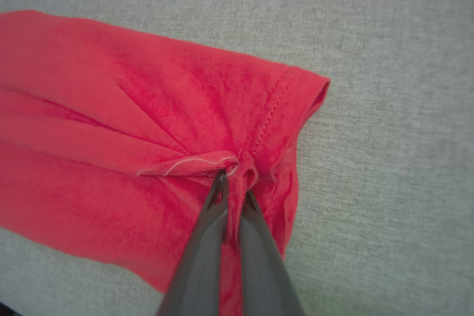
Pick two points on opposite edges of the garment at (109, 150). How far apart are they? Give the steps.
Real span ≈ 13.2 cm
Edges: (84, 256), (138, 32)
Span in the image = √((138 − 84)² + (256 − 32)²) = 230 px
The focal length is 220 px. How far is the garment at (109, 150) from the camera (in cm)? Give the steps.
Depth = focal length × real span ÷ span in the image = 220 × 13.2 ÷ 230 = 12.6 cm
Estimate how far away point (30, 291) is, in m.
0.132
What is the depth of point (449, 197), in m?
0.087
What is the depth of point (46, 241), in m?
0.127
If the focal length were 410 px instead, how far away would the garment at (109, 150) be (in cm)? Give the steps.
Depth = focal length × real span ÷ span in the image = 410 × 13.2 ÷ 230 = 23.5 cm
